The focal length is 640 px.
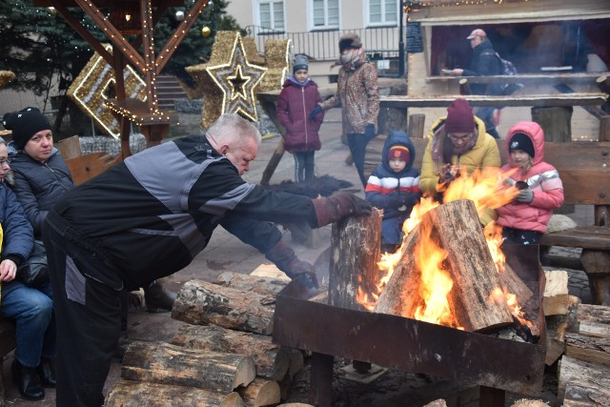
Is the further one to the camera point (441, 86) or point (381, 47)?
point (381, 47)

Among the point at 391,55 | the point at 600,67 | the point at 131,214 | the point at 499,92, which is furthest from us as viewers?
the point at 391,55

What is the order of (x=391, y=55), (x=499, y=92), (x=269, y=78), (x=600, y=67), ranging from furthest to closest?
(x=391, y=55) → (x=269, y=78) → (x=600, y=67) → (x=499, y=92)

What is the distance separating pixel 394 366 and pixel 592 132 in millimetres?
10367

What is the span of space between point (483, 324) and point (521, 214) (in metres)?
2.22

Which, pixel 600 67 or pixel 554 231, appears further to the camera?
pixel 600 67

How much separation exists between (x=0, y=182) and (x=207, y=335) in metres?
1.84

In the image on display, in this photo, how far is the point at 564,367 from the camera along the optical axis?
346 cm

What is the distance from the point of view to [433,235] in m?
3.59

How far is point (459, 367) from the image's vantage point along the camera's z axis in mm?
3012

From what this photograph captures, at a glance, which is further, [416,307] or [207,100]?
[207,100]

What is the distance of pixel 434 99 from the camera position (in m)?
7.69

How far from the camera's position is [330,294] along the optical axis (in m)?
3.76

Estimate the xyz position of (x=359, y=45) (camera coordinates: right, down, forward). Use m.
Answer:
(0.74, -2.14, 8.66)

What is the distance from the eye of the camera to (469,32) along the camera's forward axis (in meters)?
13.4

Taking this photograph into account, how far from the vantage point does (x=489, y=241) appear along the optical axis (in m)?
3.99

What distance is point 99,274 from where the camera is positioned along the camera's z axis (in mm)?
3521

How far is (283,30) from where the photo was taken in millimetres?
25766

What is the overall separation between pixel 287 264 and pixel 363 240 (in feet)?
1.83

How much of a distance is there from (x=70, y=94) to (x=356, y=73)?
551cm

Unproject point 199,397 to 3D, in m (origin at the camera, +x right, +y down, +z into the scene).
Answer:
(-0.56, 1.03, 3.40)

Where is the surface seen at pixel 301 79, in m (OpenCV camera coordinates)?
(-0.05, -1.71, 8.83)

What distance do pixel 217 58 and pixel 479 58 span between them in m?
5.92
